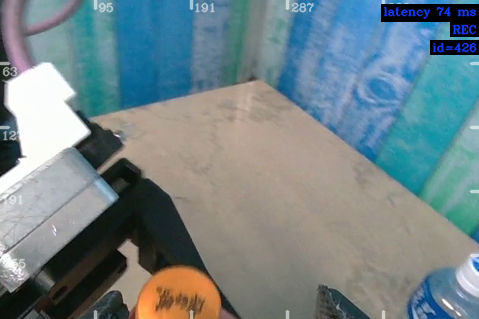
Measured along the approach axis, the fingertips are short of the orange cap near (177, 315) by 0.020 m.
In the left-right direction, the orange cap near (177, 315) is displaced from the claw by 0.014 m left.
